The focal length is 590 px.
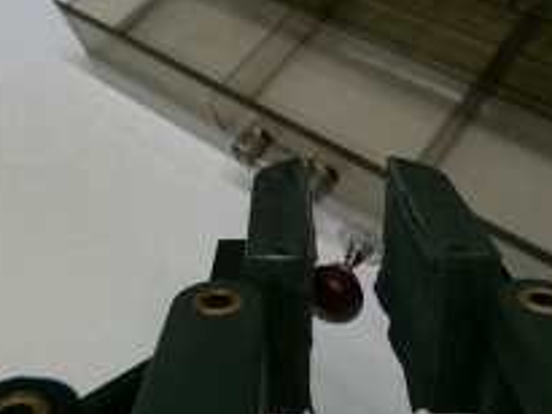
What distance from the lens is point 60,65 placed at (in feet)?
0.80

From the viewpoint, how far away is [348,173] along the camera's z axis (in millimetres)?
168

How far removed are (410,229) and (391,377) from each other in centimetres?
8.8

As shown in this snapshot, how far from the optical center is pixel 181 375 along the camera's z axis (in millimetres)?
58

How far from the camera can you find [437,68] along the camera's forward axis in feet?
0.68

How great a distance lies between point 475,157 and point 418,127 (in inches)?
0.86

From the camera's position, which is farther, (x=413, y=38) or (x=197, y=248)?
(x=413, y=38)

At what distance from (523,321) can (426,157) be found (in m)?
0.13

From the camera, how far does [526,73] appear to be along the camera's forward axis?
18.7 centimetres

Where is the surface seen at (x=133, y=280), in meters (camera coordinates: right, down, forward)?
(-0.044, 0.023, 0.186)

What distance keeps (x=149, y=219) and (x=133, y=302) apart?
0.03 m

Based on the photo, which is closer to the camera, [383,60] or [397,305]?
[397,305]

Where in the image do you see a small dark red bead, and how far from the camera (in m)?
[337,291], 0.093 m

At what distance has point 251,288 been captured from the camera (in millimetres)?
72

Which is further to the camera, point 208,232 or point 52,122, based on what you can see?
point 52,122

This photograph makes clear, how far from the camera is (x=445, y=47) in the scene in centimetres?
20.3

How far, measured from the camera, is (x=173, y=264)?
0.613ft

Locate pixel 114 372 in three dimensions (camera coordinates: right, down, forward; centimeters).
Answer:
(-4.6, 4.7, 17.2)
